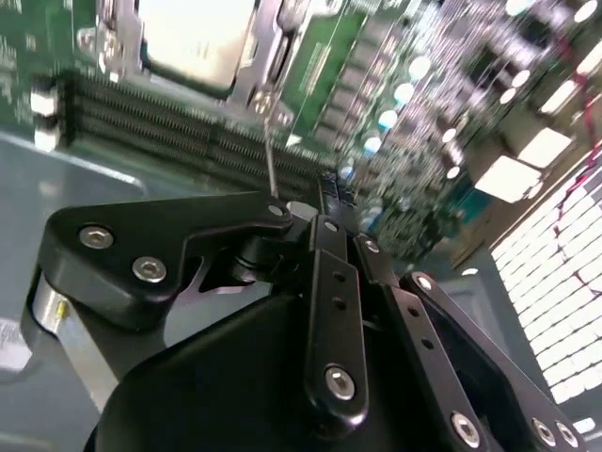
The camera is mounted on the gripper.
When pixel column 521, row 314 and pixel column 518, row 392 are compared by camera distance, the farther is pixel column 521, row 314.
Pixel column 505, row 376 lies at roughly 8.7 cm from the camera.
A straight line from pixel column 551, row 297 to pixel column 505, row 376 would be 7.6 cm long.
Seen from the camera, pixel column 600, row 101 lies at a depth of 15.2 cm.
